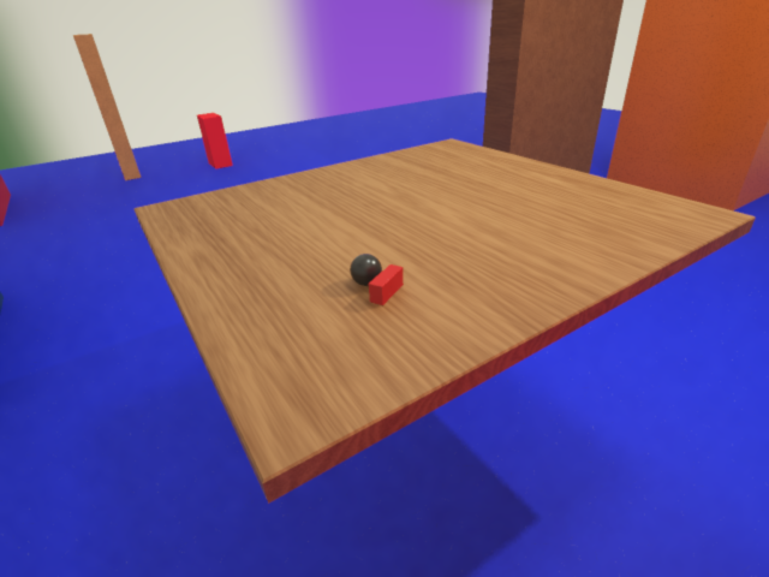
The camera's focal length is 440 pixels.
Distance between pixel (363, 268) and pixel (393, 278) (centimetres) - 4.1 centimetres
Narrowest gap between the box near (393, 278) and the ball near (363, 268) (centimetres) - 0.6 centimetres
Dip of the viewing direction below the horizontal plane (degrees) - 32 deg
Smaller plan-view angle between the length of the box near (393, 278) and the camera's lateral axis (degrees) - 61 deg
